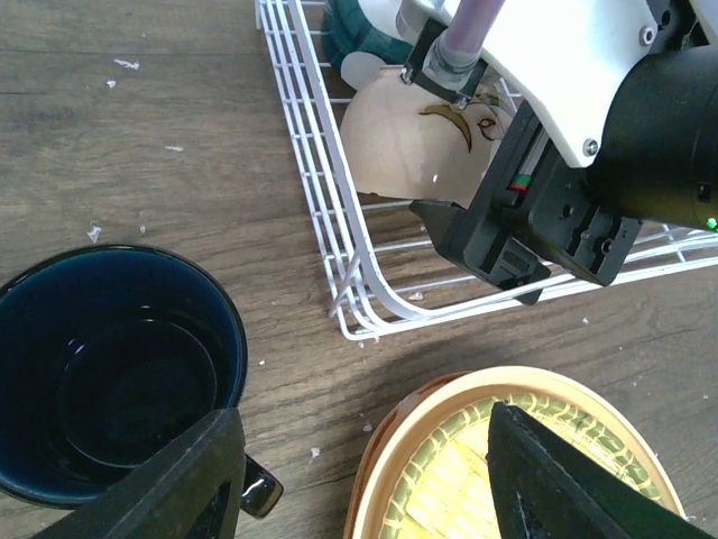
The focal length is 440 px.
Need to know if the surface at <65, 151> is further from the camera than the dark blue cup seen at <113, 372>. Yes
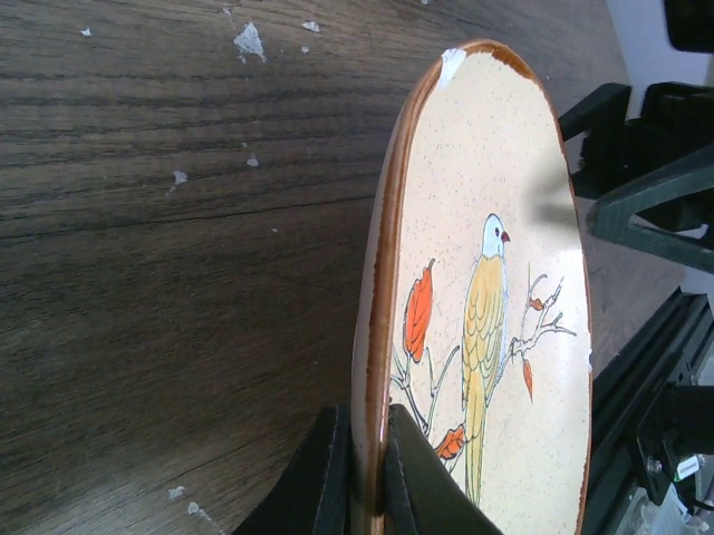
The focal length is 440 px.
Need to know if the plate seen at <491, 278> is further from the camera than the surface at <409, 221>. Yes
